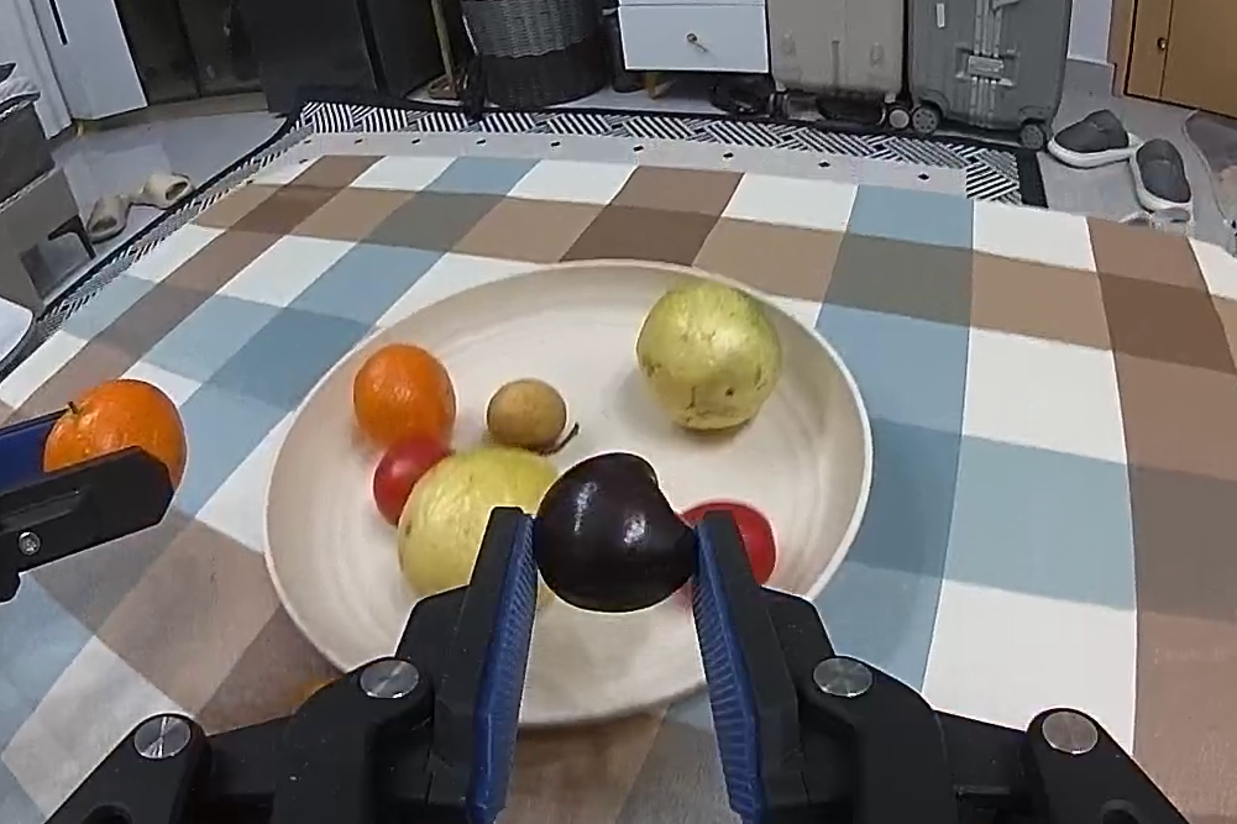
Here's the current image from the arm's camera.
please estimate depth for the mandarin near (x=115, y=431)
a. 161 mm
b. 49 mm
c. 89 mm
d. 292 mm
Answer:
a
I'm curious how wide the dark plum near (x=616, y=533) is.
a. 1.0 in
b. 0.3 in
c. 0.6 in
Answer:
a
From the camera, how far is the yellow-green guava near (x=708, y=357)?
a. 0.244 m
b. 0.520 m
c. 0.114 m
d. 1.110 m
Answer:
a
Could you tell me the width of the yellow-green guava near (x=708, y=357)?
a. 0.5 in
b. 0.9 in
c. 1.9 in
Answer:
c
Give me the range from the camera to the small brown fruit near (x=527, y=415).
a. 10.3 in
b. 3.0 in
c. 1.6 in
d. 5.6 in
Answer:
a
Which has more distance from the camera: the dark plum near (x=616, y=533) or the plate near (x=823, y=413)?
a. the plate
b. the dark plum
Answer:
a
